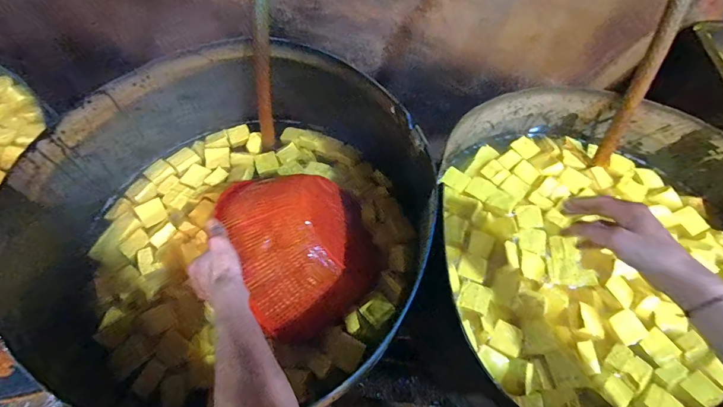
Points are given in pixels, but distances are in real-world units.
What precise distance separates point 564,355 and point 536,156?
37.1 cm

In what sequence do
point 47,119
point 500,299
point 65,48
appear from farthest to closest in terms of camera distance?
1. point 65,48
2. point 47,119
3. point 500,299

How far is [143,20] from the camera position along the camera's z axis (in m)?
1.12

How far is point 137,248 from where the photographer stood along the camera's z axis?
0.63 metres

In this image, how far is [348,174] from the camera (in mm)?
723

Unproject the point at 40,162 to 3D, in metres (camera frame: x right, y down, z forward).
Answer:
(-0.475, -0.060, 0.541)

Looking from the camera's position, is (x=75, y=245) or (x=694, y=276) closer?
(x=694, y=276)

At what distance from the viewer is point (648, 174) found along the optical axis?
0.70m

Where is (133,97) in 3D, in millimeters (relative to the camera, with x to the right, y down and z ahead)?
(-383, -179, 615)

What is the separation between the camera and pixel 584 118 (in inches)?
27.03

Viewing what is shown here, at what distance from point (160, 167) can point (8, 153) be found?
0.710ft

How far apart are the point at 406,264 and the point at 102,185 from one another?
555 millimetres

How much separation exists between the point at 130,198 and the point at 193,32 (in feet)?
2.34

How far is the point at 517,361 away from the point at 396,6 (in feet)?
3.01

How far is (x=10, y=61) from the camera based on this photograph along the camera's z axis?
3.552 feet

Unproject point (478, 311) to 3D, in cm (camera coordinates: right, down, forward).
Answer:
(18.1, 16.7, 56.8)

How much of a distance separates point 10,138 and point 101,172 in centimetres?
13.1

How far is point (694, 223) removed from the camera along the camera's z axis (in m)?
0.65

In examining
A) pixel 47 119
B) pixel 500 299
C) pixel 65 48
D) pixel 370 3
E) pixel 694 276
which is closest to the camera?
pixel 694 276

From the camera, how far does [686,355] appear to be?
537 mm

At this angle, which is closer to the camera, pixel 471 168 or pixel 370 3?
pixel 471 168

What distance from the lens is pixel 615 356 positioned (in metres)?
0.54

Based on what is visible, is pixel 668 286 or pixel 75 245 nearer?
pixel 668 286
